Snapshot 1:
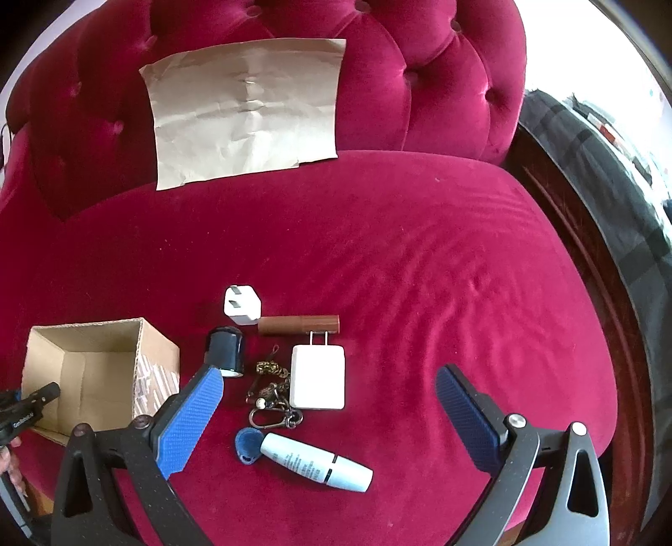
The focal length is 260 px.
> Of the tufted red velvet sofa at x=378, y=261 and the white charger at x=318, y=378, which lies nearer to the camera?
The white charger.
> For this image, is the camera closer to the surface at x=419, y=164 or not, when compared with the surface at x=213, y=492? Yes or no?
No.
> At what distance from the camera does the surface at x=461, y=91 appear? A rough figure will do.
About 32 cm.
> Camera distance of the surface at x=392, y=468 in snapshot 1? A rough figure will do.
About 17 cm.
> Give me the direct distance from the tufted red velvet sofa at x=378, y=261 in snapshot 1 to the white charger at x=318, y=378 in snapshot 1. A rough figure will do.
About 14 cm.
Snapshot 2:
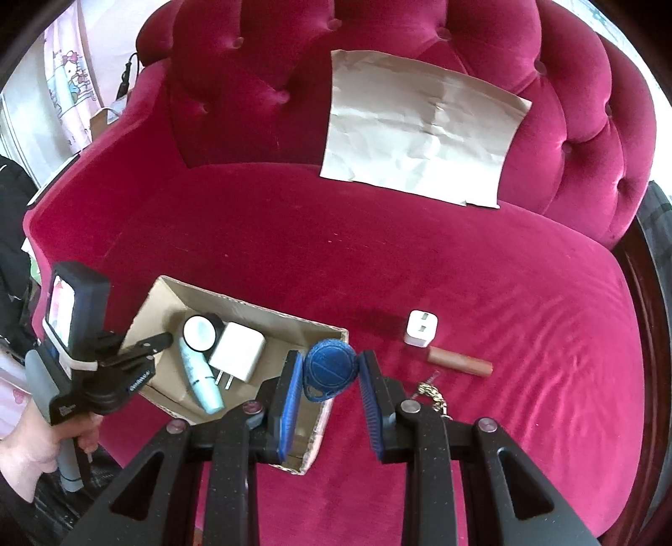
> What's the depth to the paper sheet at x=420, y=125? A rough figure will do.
About 33 cm.
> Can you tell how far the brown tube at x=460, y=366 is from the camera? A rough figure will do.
About 23 cm.
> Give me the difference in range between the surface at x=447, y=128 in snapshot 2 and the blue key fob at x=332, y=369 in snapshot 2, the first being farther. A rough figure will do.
About 20 cm.
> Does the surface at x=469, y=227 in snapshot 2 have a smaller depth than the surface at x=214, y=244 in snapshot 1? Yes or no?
No.
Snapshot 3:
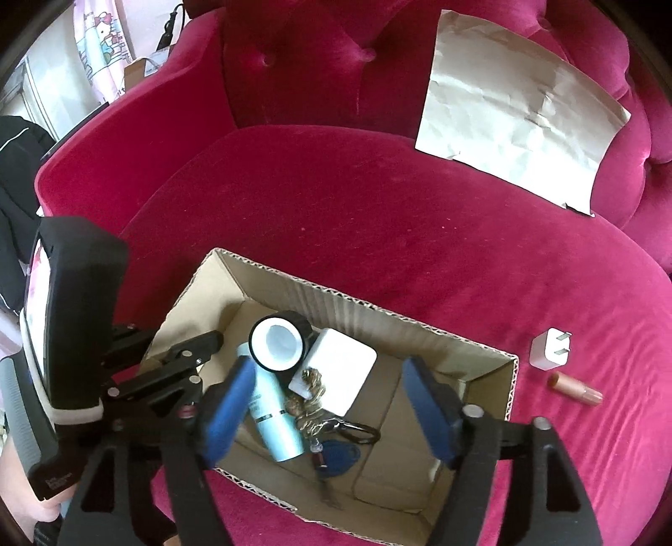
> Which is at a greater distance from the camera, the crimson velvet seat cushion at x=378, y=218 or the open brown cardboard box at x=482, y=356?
The crimson velvet seat cushion.
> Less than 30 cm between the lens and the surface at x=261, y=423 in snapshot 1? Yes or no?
Yes.
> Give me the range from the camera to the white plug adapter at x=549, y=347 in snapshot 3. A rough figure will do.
About 14 cm.
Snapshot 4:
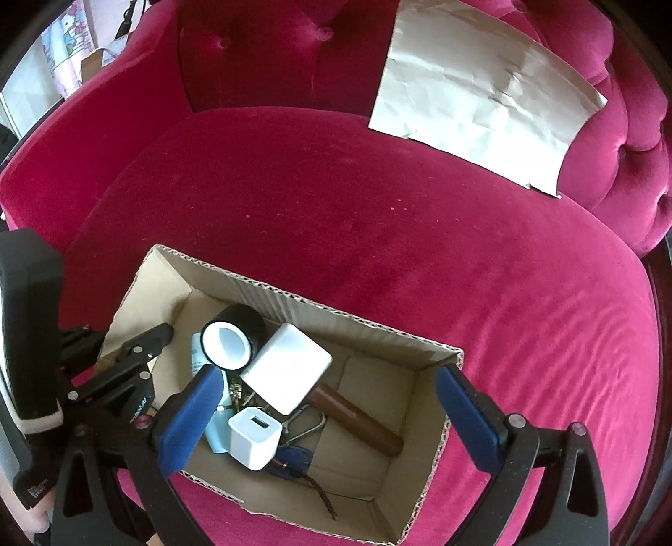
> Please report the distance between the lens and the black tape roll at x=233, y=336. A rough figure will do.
About 15 cm.
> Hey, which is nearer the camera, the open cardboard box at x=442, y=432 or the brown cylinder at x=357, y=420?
The open cardboard box.
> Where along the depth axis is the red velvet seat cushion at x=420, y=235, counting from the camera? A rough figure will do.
About 23 cm.
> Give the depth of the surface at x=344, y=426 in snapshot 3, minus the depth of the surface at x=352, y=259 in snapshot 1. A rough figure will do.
-11 cm.
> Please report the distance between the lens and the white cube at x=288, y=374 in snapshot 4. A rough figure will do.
About 16 cm.
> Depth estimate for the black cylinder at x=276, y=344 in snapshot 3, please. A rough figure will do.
About 16 cm.
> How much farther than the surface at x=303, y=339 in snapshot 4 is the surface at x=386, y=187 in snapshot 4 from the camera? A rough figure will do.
About 9 cm.
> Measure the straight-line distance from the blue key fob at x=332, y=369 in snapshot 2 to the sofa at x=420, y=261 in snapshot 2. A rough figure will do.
About 23 cm.
